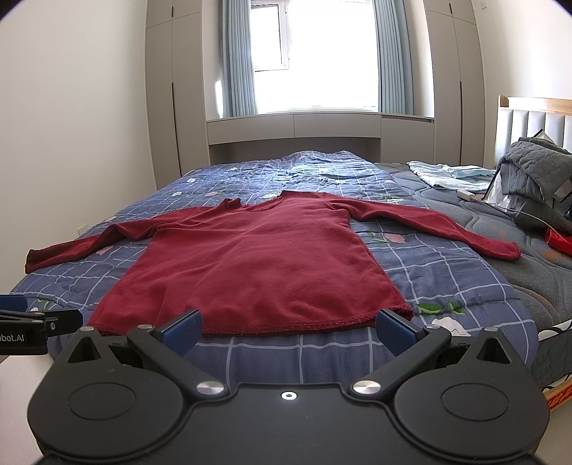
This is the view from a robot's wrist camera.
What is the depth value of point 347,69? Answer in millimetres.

2122

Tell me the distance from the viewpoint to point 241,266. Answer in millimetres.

358

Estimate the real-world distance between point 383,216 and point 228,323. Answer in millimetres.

412

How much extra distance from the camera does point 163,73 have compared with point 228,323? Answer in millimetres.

1461

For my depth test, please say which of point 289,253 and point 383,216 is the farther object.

point 383,216

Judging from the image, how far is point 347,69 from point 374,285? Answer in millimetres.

2570

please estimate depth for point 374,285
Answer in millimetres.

300

